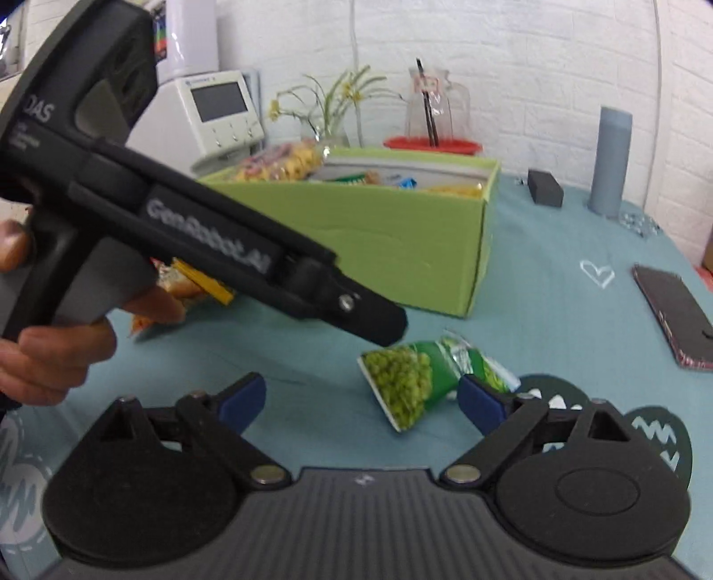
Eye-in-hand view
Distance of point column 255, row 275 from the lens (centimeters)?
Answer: Its depth is about 9 cm.
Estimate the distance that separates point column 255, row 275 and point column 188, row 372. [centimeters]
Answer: My estimate is 16 cm.
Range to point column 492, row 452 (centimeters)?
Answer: That's 6 cm.
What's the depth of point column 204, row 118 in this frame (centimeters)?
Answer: 63 cm, roughly.
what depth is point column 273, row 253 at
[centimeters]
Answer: About 9 cm.
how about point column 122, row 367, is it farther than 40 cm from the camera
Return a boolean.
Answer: false
